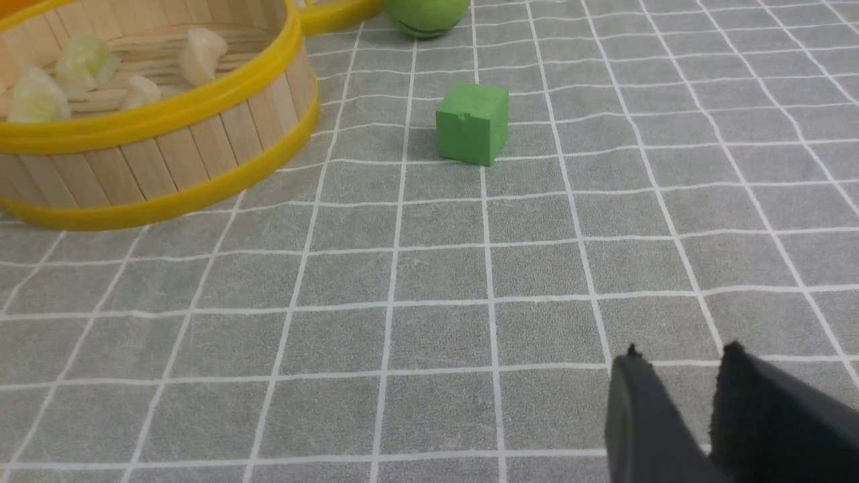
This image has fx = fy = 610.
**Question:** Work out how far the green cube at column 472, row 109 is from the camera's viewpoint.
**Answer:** 35.5 cm

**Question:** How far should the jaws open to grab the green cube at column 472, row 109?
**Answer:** 4.6 cm

